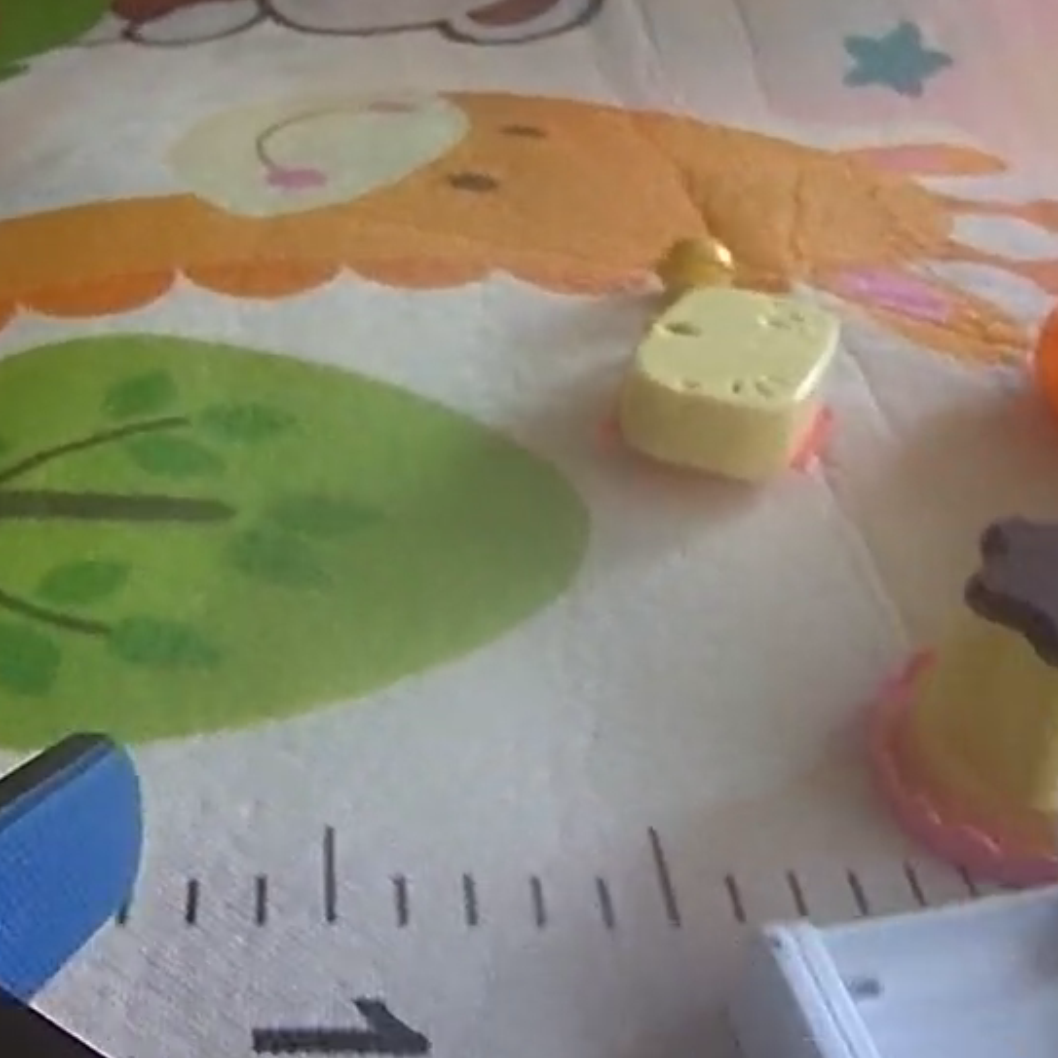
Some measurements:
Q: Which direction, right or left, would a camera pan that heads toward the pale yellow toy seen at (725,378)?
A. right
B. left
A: A
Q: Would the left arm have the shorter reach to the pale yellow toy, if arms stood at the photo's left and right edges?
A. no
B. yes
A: A
